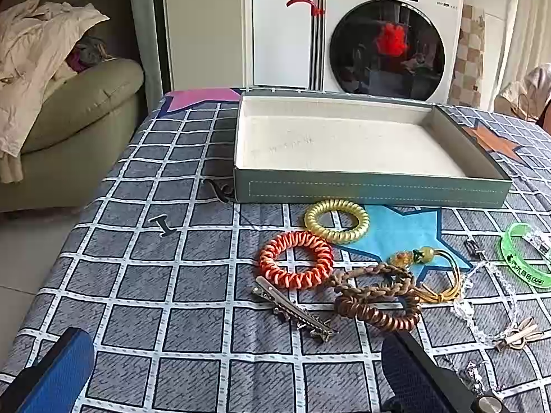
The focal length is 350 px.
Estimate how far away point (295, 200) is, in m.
0.306
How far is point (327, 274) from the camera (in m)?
0.235
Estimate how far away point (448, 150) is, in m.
0.392
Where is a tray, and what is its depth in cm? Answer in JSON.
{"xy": [303, 147], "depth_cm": 38.6}
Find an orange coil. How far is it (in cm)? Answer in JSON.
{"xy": [309, 279], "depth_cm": 22.9}
